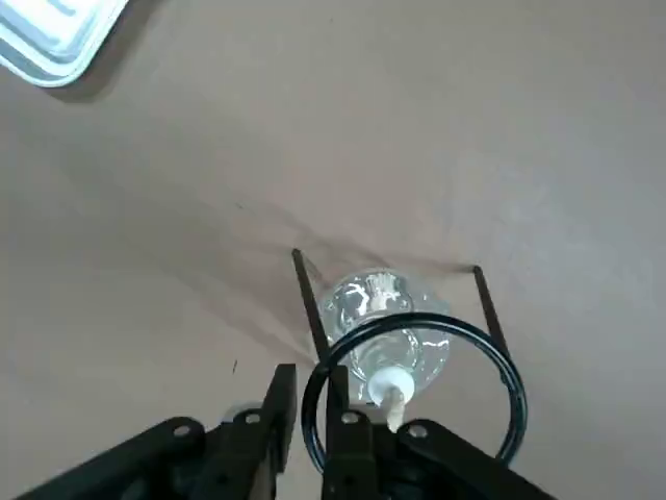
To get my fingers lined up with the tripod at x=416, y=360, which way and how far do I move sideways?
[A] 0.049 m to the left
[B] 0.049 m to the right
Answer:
[B] 0.049 m to the right
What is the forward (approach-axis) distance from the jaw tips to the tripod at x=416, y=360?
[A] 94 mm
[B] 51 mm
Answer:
[B] 51 mm
